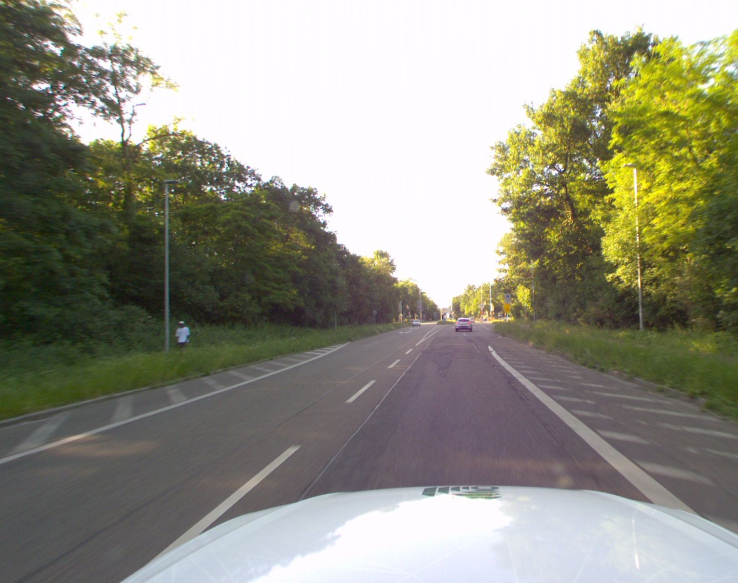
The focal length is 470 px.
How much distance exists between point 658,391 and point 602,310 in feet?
74.0

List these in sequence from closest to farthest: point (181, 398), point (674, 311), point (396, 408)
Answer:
1. point (396, 408)
2. point (181, 398)
3. point (674, 311)

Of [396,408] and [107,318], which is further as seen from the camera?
[107,318]

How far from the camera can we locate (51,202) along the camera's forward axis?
63.6 ft

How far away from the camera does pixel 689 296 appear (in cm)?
1632

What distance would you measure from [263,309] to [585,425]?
34.0 meters

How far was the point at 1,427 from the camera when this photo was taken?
9.90m

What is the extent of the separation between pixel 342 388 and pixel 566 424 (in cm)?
562

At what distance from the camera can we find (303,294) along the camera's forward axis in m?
46.3

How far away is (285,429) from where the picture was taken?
700 cm

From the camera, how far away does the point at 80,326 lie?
21524 millimetres

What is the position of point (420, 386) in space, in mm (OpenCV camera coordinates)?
(1245, 2172, 10718)

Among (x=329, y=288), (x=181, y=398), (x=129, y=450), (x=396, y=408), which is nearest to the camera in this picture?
(x=129, y=450)

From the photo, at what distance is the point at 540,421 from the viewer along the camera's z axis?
6560 millimetres

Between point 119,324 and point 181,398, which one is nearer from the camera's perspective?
point 181,398

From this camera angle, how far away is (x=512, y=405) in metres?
7.93

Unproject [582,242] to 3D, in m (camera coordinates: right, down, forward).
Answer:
(16.36, -3.73, 33.48)

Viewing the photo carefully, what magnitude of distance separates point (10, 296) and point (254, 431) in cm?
1954

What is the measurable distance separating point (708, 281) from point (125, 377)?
19.4 m

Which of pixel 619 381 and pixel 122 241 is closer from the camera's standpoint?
pixel 619 381

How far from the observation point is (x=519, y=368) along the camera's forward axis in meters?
13.9

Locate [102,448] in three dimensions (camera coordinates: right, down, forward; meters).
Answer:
(-3.44, 2.08, 6.92)

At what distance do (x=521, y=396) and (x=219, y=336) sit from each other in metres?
24.9
